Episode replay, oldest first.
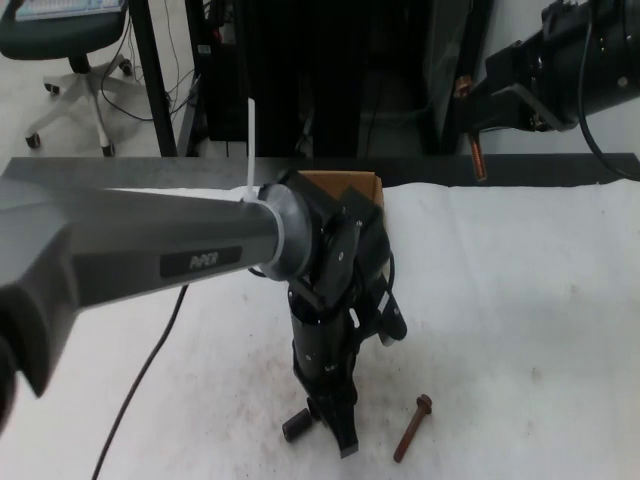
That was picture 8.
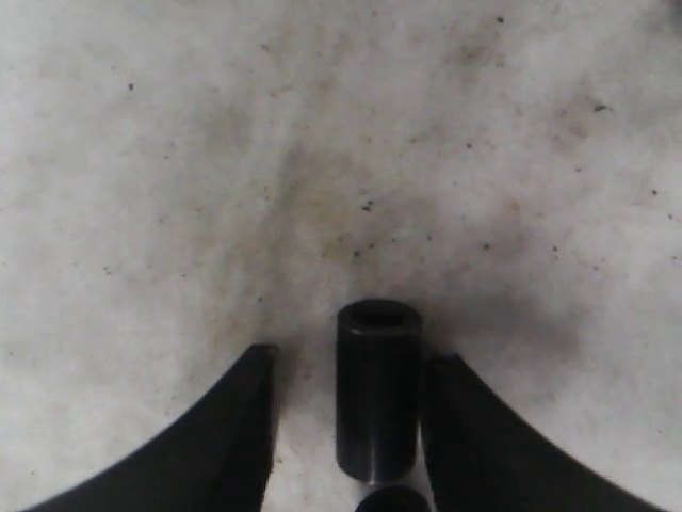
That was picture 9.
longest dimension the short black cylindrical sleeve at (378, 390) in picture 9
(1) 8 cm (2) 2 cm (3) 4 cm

3

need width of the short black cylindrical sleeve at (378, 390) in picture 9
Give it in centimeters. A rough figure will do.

2 cm

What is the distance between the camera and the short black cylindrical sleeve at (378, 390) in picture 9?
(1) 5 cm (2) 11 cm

2

